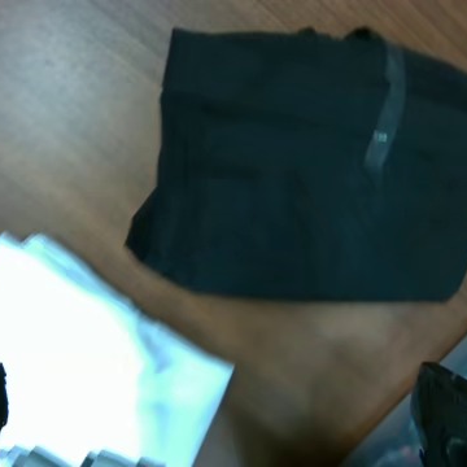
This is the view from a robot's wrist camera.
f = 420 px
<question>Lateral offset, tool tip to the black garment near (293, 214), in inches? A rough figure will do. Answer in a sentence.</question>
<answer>To line the gripper up with the black garment near (293, 214), it needs to move 2 in right.</answer>
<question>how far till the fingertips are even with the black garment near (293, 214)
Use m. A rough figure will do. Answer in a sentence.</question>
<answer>The along-axis distance from the fingertips to the black garment near (293, 214) works out to 0.17 m.</answer>
